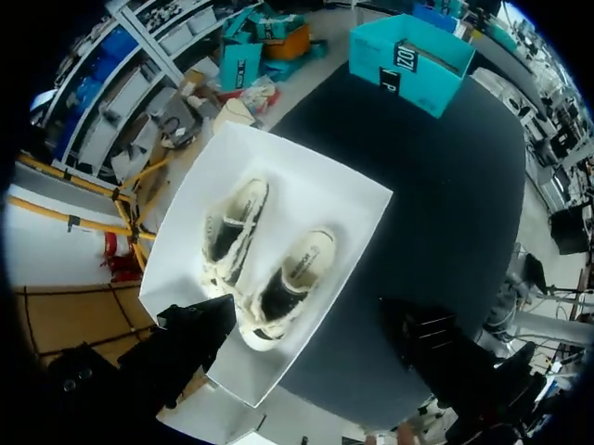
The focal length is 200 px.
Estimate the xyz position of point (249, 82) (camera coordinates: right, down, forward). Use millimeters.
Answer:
(-450, -1143, 1143)

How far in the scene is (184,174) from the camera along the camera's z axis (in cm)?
133.4

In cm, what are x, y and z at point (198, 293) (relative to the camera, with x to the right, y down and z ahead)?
(-24.8, 14.1, 37.9)

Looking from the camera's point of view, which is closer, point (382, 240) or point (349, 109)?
point (382, 240)

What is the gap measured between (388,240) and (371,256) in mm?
44

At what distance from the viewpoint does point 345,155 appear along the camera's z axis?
1.262ft

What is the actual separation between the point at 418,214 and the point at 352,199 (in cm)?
14.2

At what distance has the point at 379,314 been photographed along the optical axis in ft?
1.082

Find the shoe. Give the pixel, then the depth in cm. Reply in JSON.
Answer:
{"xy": [289, 286], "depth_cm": 28.0}

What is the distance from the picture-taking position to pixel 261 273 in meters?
0.371

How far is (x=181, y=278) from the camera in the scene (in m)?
0.353

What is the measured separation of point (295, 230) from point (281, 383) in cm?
33.9

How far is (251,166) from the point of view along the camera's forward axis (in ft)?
1.315

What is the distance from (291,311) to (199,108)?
1.617 m

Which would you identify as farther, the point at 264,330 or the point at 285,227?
the point at 285,227

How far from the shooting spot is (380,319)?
0.328 metres

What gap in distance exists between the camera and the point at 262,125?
1.254 m

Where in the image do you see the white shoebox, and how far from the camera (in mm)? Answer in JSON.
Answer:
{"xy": [363, 198], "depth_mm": 301}

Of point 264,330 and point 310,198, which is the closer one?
point 264,330
